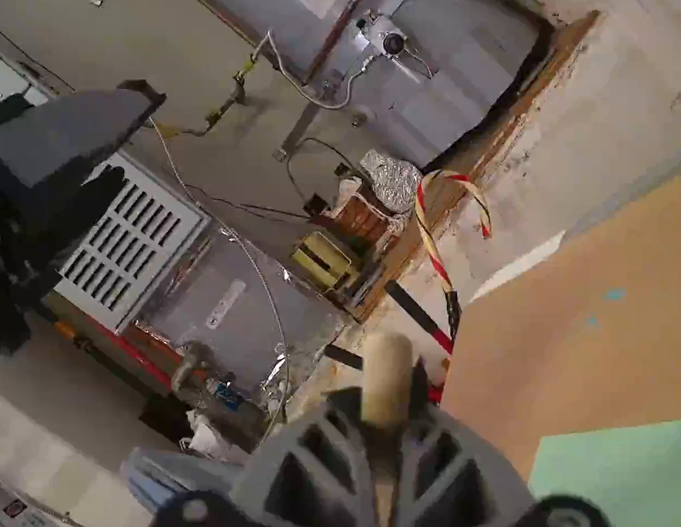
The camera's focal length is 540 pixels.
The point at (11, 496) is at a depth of 99 centimeters.
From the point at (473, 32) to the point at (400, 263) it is 68 centimeters.
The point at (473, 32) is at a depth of 143 centimeters.
